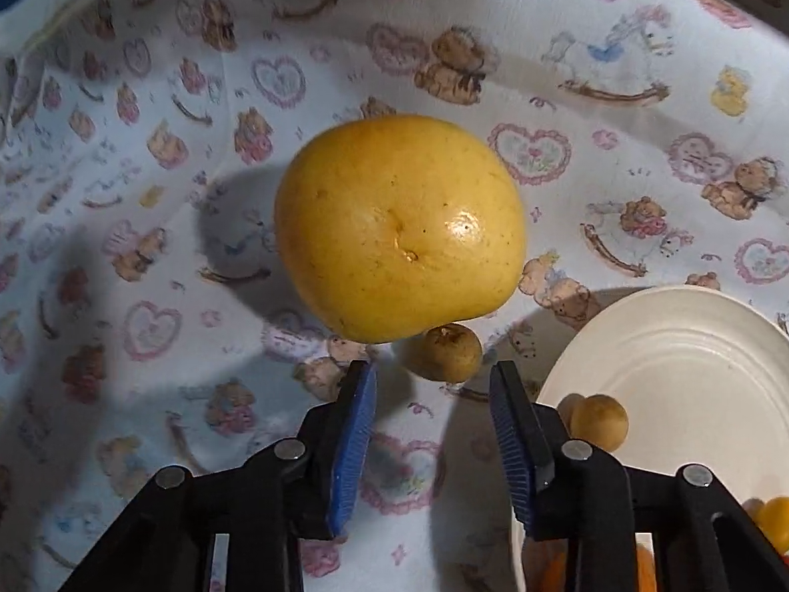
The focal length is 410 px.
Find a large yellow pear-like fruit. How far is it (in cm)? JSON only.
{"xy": [400, 227], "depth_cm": 11.1}
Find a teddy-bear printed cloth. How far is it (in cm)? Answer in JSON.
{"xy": [566, 97], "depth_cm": 14.2}
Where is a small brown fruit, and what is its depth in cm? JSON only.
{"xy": [443, 351], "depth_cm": 15.2}
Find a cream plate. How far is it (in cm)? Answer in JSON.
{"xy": [700, 417], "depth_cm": 15.1}
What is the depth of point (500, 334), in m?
0.179
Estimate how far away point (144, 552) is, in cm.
4.6
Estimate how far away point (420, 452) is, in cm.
14.5
